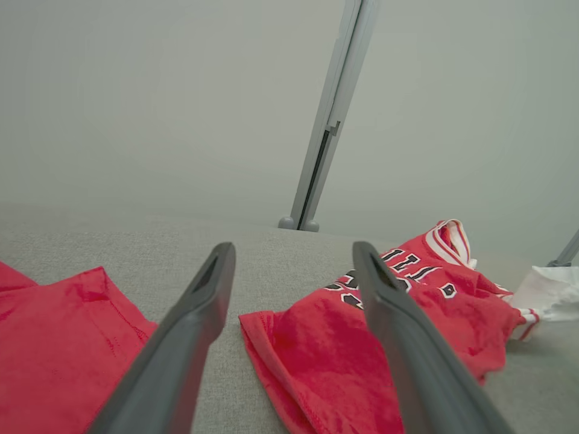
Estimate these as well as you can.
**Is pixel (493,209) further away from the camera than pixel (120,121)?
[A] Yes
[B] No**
A

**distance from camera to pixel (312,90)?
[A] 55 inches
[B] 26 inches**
B

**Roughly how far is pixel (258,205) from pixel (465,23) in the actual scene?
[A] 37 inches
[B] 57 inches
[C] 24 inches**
C

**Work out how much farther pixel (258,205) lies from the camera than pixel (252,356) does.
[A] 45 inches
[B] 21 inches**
B

